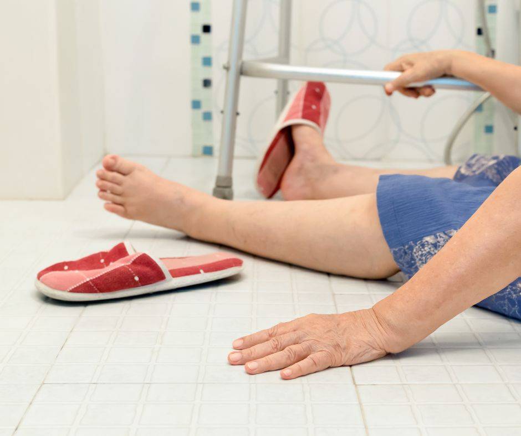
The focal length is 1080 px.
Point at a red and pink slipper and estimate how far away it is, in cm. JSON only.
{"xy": [130, 274], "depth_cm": 128.8}
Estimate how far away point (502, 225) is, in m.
1.07
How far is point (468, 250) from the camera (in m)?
1.08
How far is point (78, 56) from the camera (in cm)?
184.0
